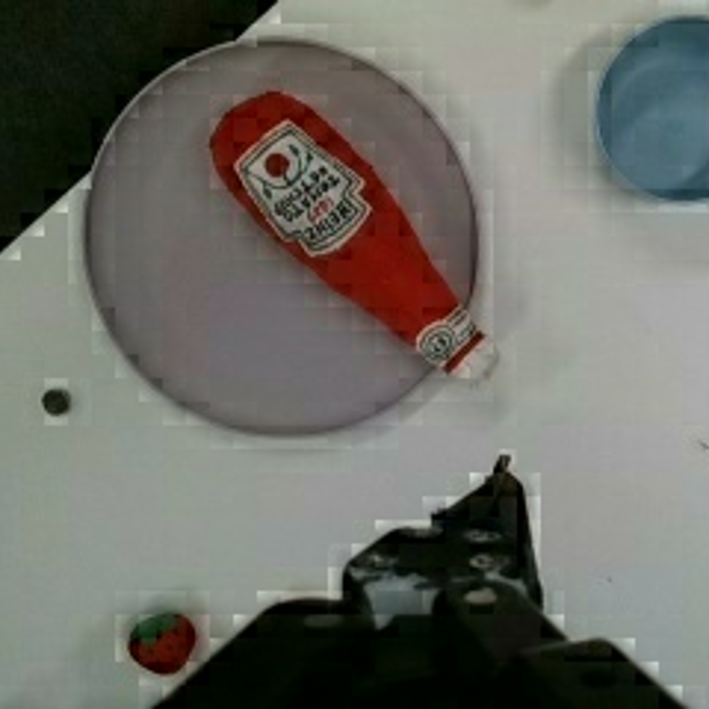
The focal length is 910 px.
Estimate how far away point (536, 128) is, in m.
0.59
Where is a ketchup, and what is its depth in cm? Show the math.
Location: (335, 228)
Opposite edges: (231, 111), (490, 370)
Span in pixels = sqrt((490 - 231)**2 + (370 - 111)**2) = 366 px
Real span ~ 22.1 cm
Depth = focal length * real span / span in pixels = 910 * 22.1 / 366 = 54.9 cm
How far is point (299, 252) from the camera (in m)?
0.54
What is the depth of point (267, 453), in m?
0.59
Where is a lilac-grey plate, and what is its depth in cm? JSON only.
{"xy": [199, 323], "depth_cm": 57.5}
